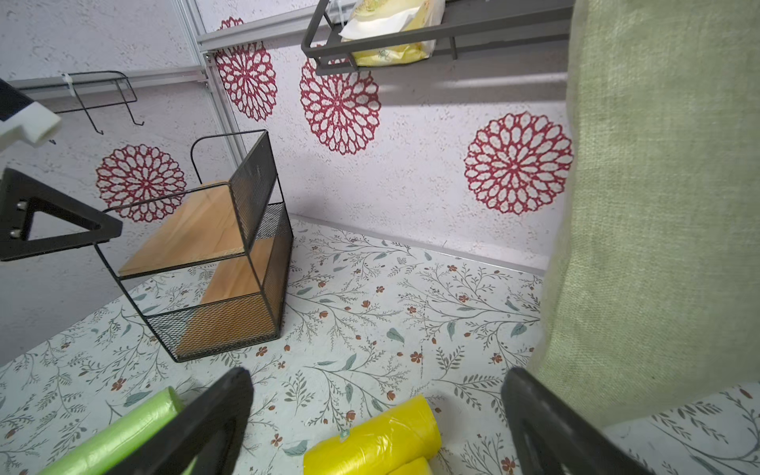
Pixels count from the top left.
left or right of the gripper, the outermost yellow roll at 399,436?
Right.
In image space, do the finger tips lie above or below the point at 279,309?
Below.
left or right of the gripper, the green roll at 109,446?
Left.
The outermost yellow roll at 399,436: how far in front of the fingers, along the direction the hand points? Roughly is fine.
0.09 meters.
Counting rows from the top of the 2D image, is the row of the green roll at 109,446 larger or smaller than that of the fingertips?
Larger.
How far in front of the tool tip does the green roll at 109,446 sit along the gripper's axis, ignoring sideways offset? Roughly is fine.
0.10 meters.
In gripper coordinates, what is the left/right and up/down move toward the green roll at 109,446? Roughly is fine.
Left 0.29 meters; down 0.24 meters.
